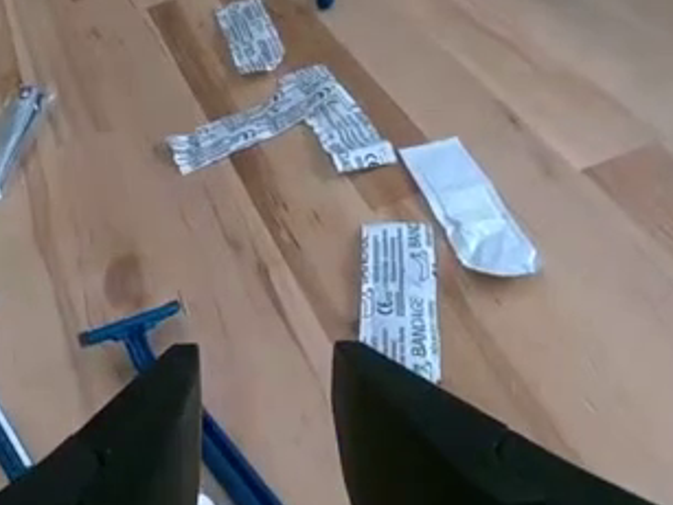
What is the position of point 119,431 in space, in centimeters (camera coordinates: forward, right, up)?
(7.2, -2.3, -1.9)

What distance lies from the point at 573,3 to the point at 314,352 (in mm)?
263

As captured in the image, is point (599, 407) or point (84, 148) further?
point (84, 148)

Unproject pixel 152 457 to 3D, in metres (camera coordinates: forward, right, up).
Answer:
(0.066, -0.018, -0.020)

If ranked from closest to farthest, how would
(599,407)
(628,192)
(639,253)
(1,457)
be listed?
(1,457), (599,407), (639,253), (628,192)

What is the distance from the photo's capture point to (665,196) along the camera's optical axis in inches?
12.35

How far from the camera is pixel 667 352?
26.4cm

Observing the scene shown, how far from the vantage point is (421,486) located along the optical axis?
0.248 feet

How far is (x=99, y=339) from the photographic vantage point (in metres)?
0.259

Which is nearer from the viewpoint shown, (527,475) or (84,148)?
(527,475)

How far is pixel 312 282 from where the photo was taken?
28.9cm

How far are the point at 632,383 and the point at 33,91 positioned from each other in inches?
12.41

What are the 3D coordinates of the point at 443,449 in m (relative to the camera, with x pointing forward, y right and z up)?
(0.074, 0.010, -0.019)

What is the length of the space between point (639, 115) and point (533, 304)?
0.123 m

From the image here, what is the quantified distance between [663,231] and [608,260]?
2.7 centimetres

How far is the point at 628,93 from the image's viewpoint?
35.9 centimetres

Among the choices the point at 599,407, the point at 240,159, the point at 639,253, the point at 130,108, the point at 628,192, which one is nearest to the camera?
the point at 599,407

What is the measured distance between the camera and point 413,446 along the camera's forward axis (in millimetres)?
77

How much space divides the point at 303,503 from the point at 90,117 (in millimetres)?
242

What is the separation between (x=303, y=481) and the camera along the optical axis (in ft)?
0.766

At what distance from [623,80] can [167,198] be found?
22.4 centimetres

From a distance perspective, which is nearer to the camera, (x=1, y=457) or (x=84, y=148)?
(x=1, y=457)

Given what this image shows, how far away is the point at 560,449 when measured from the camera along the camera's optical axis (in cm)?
24.1
